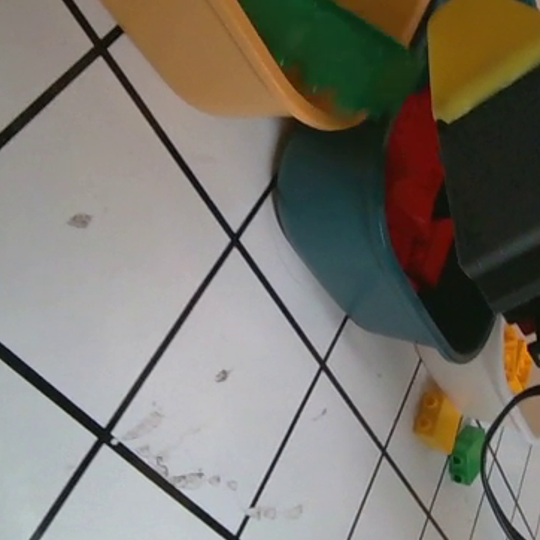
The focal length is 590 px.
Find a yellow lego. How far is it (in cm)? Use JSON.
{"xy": [437, 421], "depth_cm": 41.1}
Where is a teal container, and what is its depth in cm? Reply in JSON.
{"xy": [331, 179], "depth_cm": 25.0}
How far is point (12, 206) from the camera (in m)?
0.19
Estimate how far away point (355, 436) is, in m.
0.36
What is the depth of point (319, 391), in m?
0.32
